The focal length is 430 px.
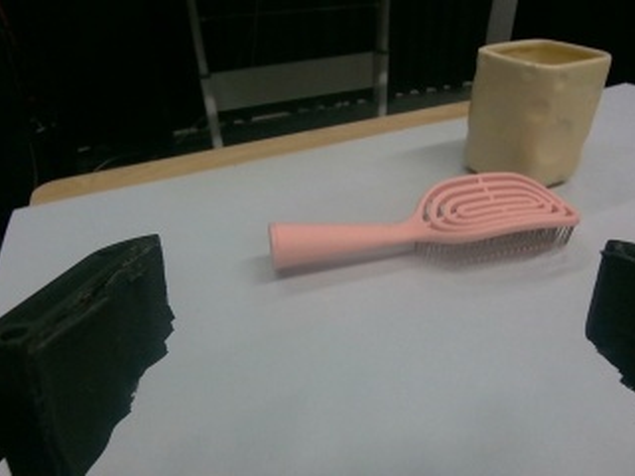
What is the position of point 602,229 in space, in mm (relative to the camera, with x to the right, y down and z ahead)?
(224, -7, 326)

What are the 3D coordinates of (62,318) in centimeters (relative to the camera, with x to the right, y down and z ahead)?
(-3.7, 1.2, 6.4)

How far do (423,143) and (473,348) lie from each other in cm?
28.8

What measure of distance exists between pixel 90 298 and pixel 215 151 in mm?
480

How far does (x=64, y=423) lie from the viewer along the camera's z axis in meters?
0.061

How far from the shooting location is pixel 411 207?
36.5 centimetres

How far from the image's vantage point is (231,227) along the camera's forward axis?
353 millimetres

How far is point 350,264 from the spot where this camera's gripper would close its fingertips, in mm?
193

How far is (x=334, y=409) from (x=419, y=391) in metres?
0.045

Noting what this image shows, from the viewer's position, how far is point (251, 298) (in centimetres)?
28.2

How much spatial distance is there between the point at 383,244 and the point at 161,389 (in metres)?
0.162

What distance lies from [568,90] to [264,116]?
201.3cm

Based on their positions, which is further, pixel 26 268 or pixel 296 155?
pixel 296 155

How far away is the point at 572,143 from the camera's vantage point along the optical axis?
353mm

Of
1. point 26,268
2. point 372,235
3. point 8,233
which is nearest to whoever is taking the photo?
point 372,235

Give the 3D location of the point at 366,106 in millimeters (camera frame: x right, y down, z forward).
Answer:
(261, -703, 2287)

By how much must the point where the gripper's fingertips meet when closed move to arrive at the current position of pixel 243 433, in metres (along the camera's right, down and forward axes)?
(-0.050, 0.085, 0.093)

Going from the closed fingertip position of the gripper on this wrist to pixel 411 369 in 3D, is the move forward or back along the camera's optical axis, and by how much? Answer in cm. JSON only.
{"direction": "forward", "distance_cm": 11.6}

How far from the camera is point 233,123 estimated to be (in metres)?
2.195

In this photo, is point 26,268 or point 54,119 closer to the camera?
point 26,268

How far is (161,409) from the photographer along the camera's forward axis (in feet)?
0.718

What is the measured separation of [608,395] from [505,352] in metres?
0.052

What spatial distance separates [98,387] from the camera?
67 millimetres

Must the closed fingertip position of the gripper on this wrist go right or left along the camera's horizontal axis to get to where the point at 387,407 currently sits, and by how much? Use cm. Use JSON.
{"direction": "right", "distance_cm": 2.0}

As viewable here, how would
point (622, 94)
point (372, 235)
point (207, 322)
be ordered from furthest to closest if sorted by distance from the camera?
point (622, 94)
point (372, 235)
point (207, 322)

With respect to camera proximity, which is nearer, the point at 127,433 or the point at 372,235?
the point at 127,433

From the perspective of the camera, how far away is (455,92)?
2459 millimetres
